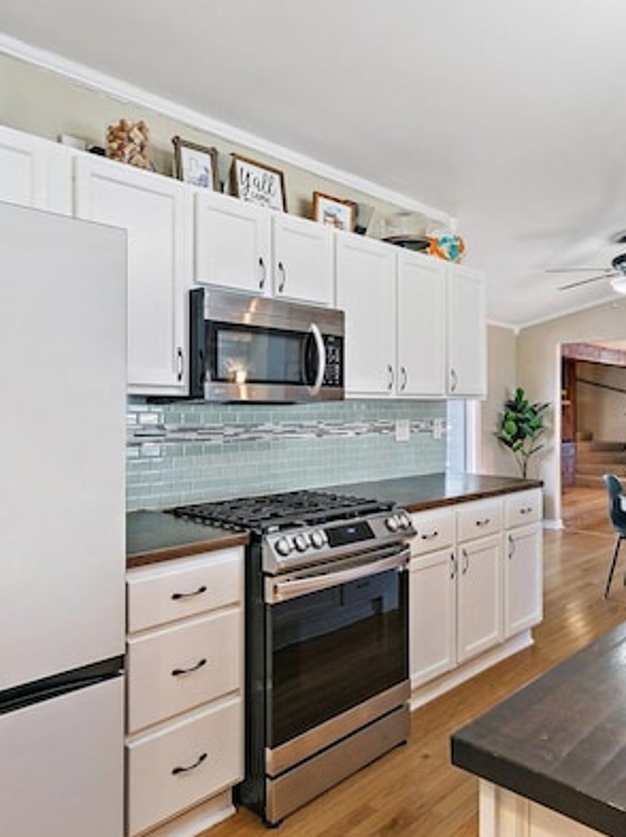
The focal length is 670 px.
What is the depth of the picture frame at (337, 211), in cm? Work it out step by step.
Opposite edges: (311, 205), (357, 218)
Real size ≈ 23.6 cm
Apparent size = sqrt((357 - 311)^2 + (218 - 205)^2) = 48 px
Distance from the camera = focal length * real size / apparent size = 670 * 23.6 / 48 = 329.4 cm
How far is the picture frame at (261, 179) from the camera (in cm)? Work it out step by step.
Opposite edges: (232, 153), (285, 212)
Real size ≈ 34.9 cm
Apparent size = sqrt((285 - 232)^2 + (212 - 153)^2) = 79 px
Distance from the camera = focal length * real size / apparent size = 670 * 34.9 / 79 = 296.0 cm
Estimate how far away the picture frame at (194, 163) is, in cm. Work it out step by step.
Opposite edges: (173, 136), (216, 189)
Real size ≈ 26.9 cm
Apparent size = sqrt((216 - 173)^2 + (189 - 136)^2) = 68 px
Distance from the camera = focal length * real size / apparent size = 670 * 26.9 / 68 = 265.0 cm
